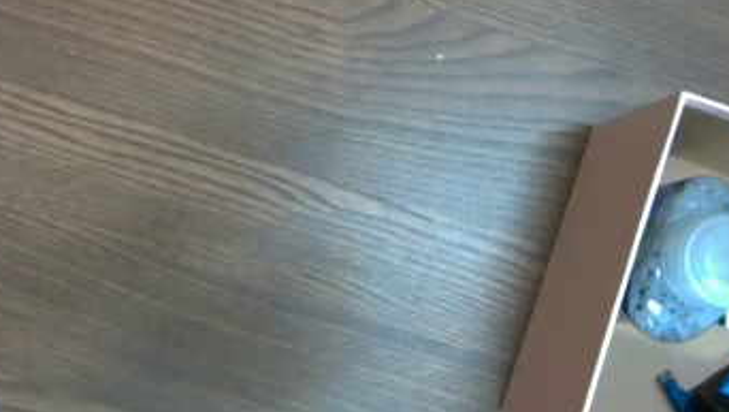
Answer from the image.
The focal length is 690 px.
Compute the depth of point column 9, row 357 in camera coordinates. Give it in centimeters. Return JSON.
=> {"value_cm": 39.3}
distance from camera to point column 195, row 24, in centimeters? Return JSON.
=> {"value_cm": 41.2}
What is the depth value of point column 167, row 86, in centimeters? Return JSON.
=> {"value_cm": 40.8}
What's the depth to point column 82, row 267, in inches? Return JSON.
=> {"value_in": 15.7}
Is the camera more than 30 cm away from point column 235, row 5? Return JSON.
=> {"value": true}
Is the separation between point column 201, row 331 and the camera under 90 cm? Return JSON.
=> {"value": true}
